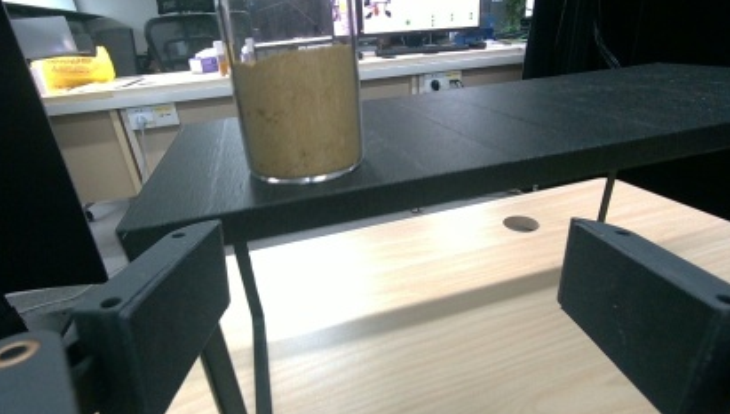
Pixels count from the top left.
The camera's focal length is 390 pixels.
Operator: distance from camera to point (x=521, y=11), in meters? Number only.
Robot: 2.218
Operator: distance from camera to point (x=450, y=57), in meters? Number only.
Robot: 1.681
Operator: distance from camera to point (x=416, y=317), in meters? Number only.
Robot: 0.369
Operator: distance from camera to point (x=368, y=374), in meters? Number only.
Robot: 0.313
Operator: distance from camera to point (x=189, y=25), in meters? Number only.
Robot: 2.102
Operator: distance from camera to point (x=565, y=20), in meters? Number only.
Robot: 1.341
